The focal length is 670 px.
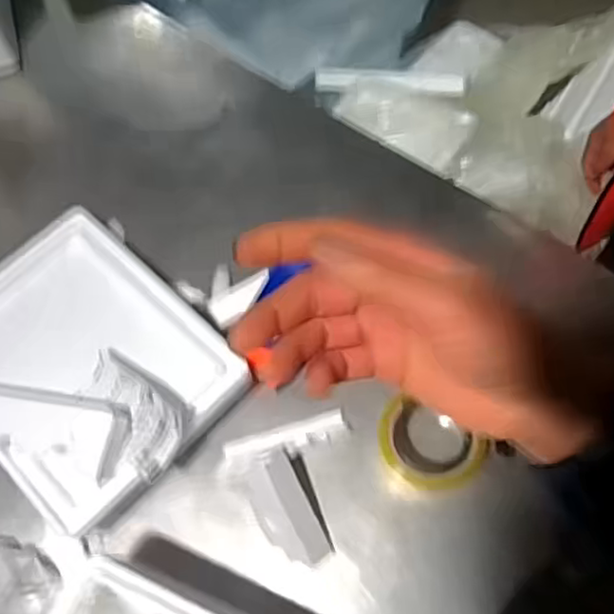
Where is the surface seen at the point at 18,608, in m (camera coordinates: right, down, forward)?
(-0.270, 0.283, 0.636)

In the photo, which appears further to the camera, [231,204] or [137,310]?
[231,204]

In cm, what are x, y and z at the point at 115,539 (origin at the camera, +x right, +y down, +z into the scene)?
(-18.8, 22.9, 66.6)

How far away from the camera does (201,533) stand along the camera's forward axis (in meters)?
0.664

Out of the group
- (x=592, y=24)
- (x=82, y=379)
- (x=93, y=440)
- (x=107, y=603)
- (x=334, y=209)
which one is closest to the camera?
(x=107, y=603)

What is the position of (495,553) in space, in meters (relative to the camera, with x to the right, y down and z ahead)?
(0.177, 0.231, 0.622)

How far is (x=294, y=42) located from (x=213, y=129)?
15.97 inches

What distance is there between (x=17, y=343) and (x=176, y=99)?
37.3 cm

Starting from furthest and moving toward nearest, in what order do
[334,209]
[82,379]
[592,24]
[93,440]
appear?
1. [592,24]
2. [334,209]
3. [82,379]
4. [93,440]

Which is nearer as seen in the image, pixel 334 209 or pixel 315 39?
pixel 334 209

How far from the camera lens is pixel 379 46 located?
1364 millimetres

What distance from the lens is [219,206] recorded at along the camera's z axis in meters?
0.810

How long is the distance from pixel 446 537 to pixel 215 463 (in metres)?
0.238

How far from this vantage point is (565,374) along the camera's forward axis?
712 mm

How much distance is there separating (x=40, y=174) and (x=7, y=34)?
0.171 metres

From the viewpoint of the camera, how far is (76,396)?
66.8 centimetres

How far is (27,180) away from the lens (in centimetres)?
88.3

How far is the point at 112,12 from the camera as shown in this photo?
904 millimetres

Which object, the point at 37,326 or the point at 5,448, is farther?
the point at 37,326

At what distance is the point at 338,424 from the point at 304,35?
2.539 feet

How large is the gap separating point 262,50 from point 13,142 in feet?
1.530

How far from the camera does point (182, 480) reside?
68.1 centimetres

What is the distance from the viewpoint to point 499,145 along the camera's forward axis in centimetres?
96.3
